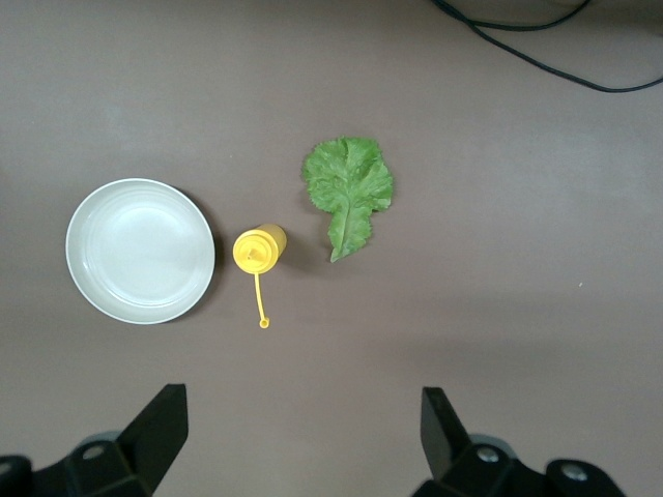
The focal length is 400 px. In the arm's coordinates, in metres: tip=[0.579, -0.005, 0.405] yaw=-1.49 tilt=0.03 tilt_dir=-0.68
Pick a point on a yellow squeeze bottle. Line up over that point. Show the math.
Yellow squeeze bottle: pixel (259, 247)
Going straight down, the gripper lands at: (318, 265)
Gap right in the image: about -0.058 m
Gap up in the image: about 0.039 m
Image right, in the arm's axes = (cos(yaw), sin(yaw)) = (cos(-1.49), sin(-1.49)) = (0.081, -0.997)
Image up, in the arm's axes = (-sin(yaw), cos(yaw)) = (0.997, 0.081)
Move = gap right * image right + gap up * image up = -0.058 * (0.081, -0.997) + 0.039 * (0.997, 0.081) = (0.034, 0.061) m
Target = tip + move = (0.579, -0.005) + (0.034, 0.061) = (0.613, 0.056) m
Length of the move = sqrt(0.034^2 + 0.061^2) = 0.070 m
Lined up before the move (within 0.02 m)? 0.070 >= 0.02, so no
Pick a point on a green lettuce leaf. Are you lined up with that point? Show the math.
Green lettuce leaf: pixel (348, 178)
Going straight down, the gripper lands at: (318, 265)
Gap right in the image: about 0.043 m
Gap up in the image: about 0.119 m
Image right, in the arm's axes = (cos(yaw), sin(yaw)) = (cos(-1.49), sin(-1.49)) = (0.081, -0.997)
Image up, in the arm's axes = (-sin(yaw), cos(yaw)) = (0.997, 0.081)
Move = gap right * image right + gap up * image up = 0.043 * (0.081, -0.997) + 0.119 * (0.997, 0.081) = (0.122, -0.033) m
Target = tip + move = (0.579, -0.005) + (0.122, -0.033) = (0.701, -0.038) m
Length of the move = sqrt(0.122^2 + (-0.033)^2) = 0.126 m
Lined up (within 0.02 m)? 0.126 >= 0.02, so no
